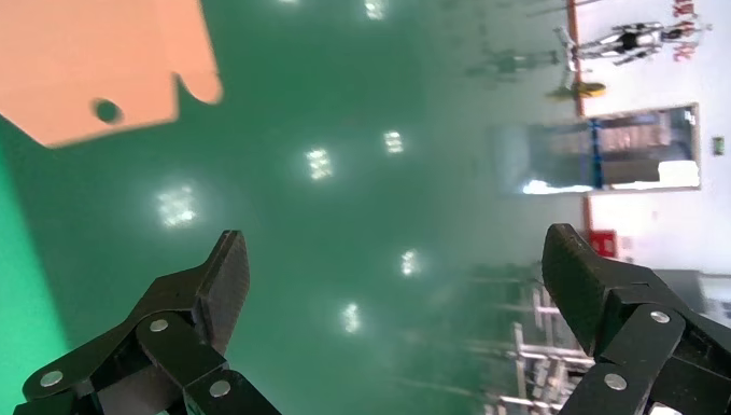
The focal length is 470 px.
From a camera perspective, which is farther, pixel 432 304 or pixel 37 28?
pixel 432 304

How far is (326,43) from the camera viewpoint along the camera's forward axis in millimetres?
863

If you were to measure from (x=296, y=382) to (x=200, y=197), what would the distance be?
0.327 m

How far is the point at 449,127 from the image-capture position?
1.380 metres

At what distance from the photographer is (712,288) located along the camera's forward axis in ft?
12.267

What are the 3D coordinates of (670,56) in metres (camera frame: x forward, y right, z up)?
(3.661, 2.380, 1.178)

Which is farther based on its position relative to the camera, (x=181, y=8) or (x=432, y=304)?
(x=432, y=304)

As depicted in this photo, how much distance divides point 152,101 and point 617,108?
4125 millimetres

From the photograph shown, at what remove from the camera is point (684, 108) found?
362.8cm

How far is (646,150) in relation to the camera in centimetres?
376.6

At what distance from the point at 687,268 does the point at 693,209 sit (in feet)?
1.610

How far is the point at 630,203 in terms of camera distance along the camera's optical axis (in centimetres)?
389.3

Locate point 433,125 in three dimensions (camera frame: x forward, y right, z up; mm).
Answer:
(1273, 182, 220)

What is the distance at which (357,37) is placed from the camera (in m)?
0.965

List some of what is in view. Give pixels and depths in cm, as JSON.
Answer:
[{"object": "lid", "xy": [45, 29], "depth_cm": 40.1}]

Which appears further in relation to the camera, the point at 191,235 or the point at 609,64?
the point at 609,64

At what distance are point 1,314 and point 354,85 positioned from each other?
0.698 metres

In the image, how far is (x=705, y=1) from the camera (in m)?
3.524
